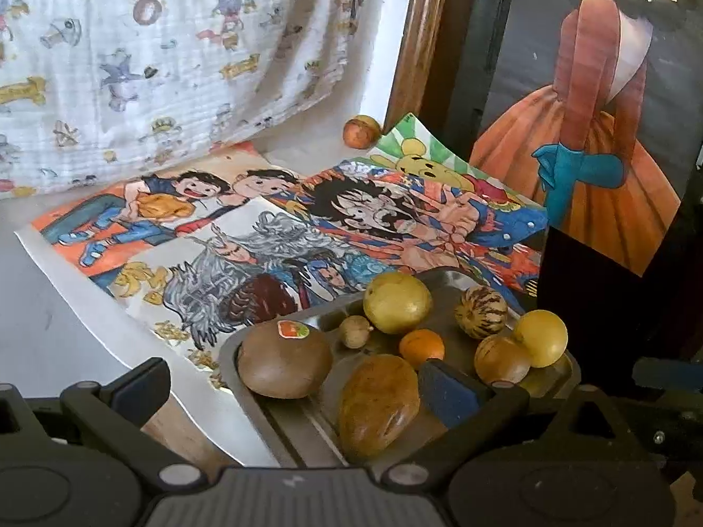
Prompt: To slide the striped fruit at (482, 309) horizontally in the image until it touches the brown oval fruit at (283, 356), which way does the striped fruit at (482, 309) move, left or right?
Response: left

Prompt: Would it be a mistake to describe the yellow fruit at (397, 301) as being to the right of the brown oval fruit at (283, 356) in this photo?
Response: no

